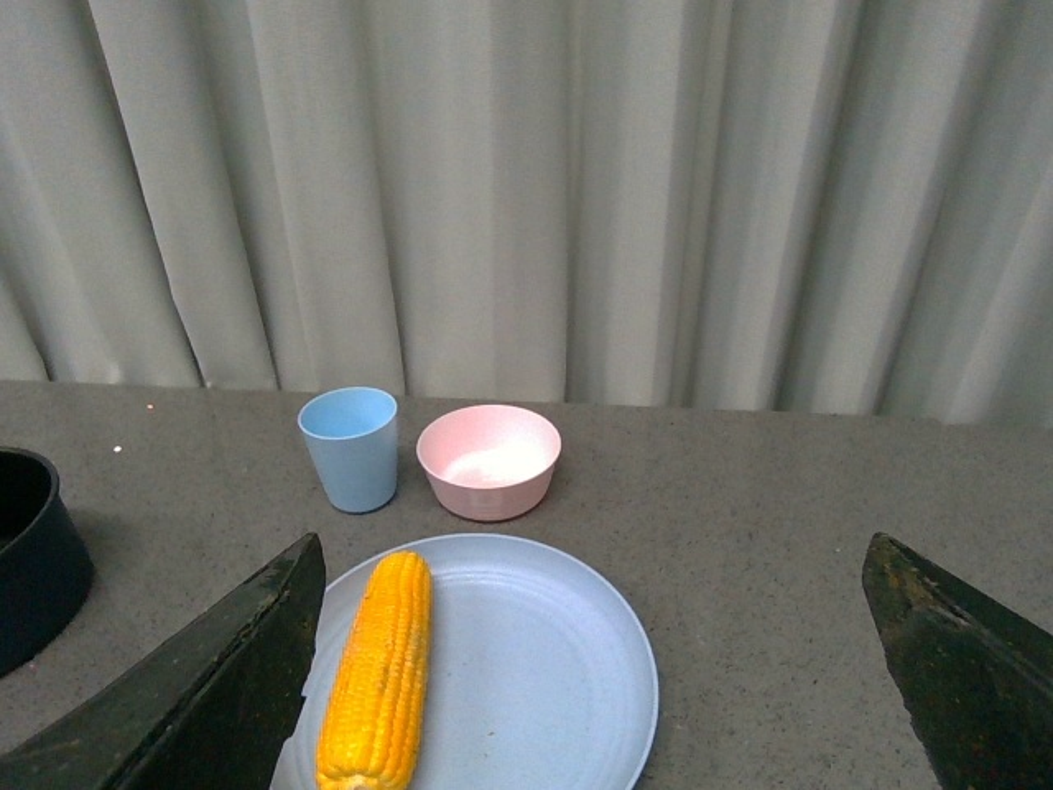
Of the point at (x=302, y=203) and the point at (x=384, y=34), the point at (x=384, y=34) is higher.
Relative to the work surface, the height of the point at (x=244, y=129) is 27 centimetres.
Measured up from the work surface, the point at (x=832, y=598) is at 0 centimetres.
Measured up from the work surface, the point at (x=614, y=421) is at 0 centimetres.
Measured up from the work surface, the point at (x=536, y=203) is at 20 centimetres.
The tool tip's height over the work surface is 28 centimetres.
